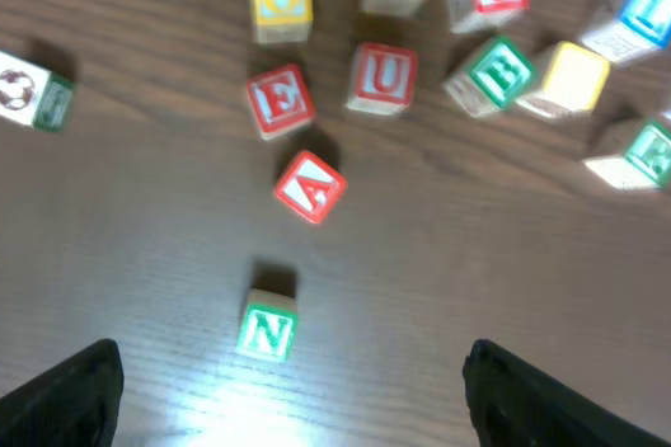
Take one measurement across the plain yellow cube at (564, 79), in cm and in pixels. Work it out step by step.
Actual span ≈ 4.4 cm
Edges: (547, 119), (579, 46)
Span in pixels = sqrt((579 - 547)^2 + (119 - 46)^2) = 80 px
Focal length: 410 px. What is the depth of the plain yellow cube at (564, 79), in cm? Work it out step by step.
Depth = focal length * actual span / span in pixels = 410 * 4.4 / 80 = 22.6 cm
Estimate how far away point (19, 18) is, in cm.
23.6
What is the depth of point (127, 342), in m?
0.25
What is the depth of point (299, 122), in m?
0.22
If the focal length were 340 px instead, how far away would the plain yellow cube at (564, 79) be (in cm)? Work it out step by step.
Depth = focal length * actual span / span in pixels = 340 * 4.4 / 80 = 18.7 cm
